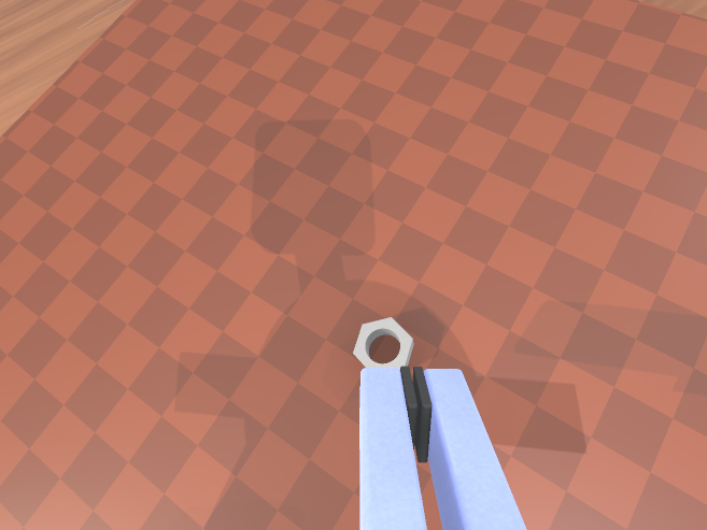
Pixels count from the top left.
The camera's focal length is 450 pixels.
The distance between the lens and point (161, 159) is 18.8 cm.
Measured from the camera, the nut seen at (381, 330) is 14.0 cm away.
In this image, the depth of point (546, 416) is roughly 12.9 cm.
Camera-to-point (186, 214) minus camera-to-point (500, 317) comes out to 3.4 cm.
